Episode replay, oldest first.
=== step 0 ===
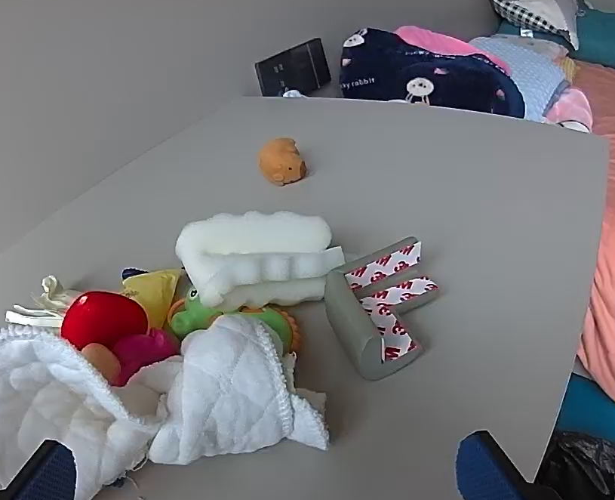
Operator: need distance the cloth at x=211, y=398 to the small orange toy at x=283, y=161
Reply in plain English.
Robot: As the crow flies, the cloth at x=211, y=398 to the small orange toy at x=283, y=161 is 25.7 cm.
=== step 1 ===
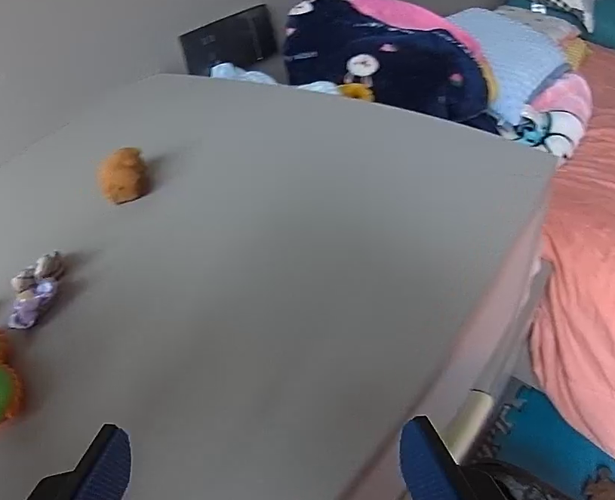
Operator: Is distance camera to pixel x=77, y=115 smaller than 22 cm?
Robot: no
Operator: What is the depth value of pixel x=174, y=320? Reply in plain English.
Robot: Seen from the camera, pixel x=174, y=320 lies at a depth of 23.6 cm.
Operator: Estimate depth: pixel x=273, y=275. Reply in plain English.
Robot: In camera coordinates, pixel x=273, y=275 has a depth of 25.2 cm.
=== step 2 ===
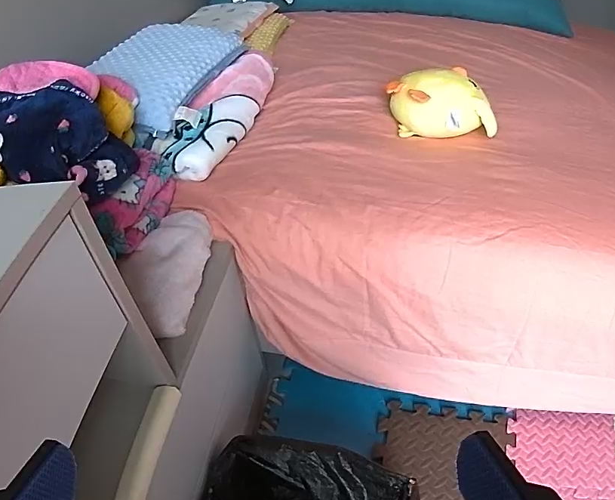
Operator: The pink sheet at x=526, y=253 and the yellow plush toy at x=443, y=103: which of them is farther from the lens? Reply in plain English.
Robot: For the pink sheet at x=526, y=253 versus the yellow plush toy at x=443, y=103, the deeper object is the yellow plush toy.
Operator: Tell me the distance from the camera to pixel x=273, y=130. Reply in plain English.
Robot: The distance from the camera to pixel x=273, y=130 is 93.6 cm.
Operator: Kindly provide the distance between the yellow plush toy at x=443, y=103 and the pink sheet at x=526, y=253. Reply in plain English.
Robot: Straight-line distance, the yellow plush toy at x=443, y=103 to the pink sheet at x=526, y=253: 33.3 cm.
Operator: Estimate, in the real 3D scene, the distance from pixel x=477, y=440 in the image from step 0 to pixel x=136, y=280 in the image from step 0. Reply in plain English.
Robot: The Euclidean distance from pixel x=477, y=440 in the image from step 0 to pixel x=136, y=280 in the image from step 0 measures 24.3 cm.
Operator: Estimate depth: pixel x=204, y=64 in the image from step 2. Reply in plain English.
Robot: The estimated depth of pixel x=204, y=64 in the image from step 2 from the camera is 94.6 cm.
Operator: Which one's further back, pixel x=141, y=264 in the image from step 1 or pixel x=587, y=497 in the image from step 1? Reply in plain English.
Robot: Comparing pixel x=587, y=497 in the image from step 1 and pixel x=141, y=264 in the image from step 1, the more distant object is pixel x=587, y=497 in the image from step 1.
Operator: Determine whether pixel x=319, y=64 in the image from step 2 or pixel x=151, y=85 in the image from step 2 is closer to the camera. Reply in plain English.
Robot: Between pixel x=319, y=64 in the image from step 2 and pixel x=151, y=85 in the image from step 2, the lens is nearest to pixel x=151, y=85 in the image from step 2.
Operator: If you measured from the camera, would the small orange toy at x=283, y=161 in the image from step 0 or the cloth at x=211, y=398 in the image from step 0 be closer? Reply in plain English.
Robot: Out of the small orange toy at x=283, y=161 in the image from step 0 and the cloth at x=211, y=398 in the image from step 0, closest to the camera is the cloth.
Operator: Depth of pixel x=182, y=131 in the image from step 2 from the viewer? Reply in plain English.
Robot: Judging by eye, pixel x=182, y=131 in the image from step 2 is 83.9 cm from the camera.
